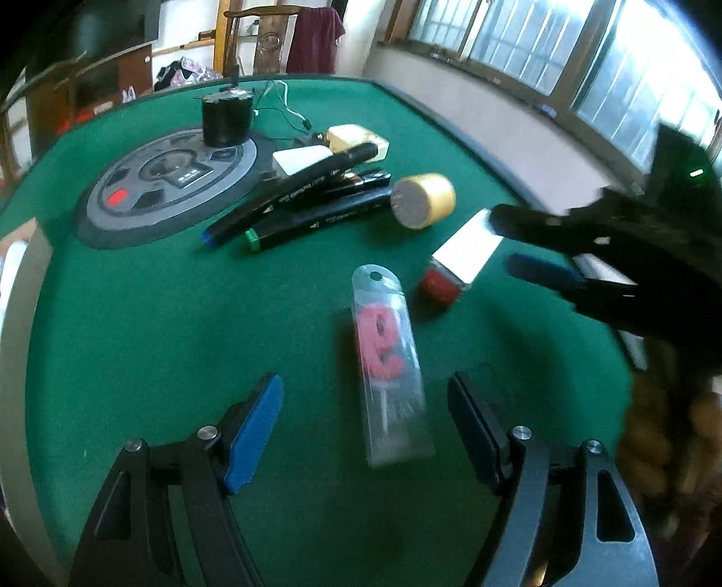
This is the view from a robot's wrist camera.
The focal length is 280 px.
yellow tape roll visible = yes
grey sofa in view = no
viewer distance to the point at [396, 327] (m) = 0.139
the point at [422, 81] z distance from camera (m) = 1.131
